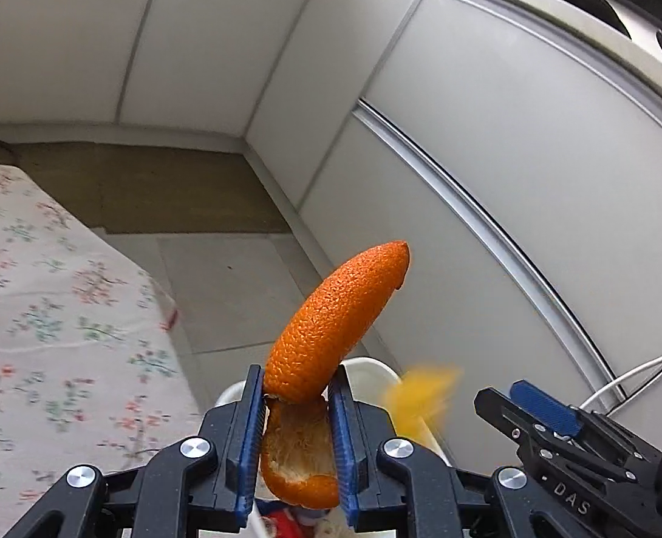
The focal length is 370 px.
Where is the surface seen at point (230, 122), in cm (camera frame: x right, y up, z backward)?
(-29.4, 44.2, -103.9)

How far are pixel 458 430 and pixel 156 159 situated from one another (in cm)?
98.7

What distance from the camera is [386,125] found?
2.229 ft

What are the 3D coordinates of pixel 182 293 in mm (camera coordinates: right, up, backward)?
(-284, -46, -680)

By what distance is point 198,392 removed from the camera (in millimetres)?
554

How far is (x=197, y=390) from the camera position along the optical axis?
0.556 m

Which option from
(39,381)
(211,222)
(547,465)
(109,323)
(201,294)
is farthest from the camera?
(211,222)

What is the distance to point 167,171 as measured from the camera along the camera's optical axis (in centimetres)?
92.3

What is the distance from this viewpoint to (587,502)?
0.106 m

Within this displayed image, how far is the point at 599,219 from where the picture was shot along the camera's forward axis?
408 millimetres

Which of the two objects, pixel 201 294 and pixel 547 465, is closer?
pixel 547 465

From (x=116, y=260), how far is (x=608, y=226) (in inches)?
23.50

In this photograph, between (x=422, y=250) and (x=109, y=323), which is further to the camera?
(x=422, y=250)

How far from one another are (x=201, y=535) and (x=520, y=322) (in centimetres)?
49.0

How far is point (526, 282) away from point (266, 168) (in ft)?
2.520

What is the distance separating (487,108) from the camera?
0.525 m

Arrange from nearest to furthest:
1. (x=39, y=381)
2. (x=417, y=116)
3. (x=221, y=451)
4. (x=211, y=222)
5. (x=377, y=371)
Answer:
(x=221, y=451) < (x=39, y=381) < (x=377, y=371) < (x=417, y=116) < (x=211, y=222)

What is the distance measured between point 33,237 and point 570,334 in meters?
0.673

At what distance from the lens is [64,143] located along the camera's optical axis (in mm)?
791

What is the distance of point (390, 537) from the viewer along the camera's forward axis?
379 mm

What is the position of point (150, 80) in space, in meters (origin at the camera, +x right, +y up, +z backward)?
(-0.452, 0.496, -0.800)

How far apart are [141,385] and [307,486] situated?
0.230 metres
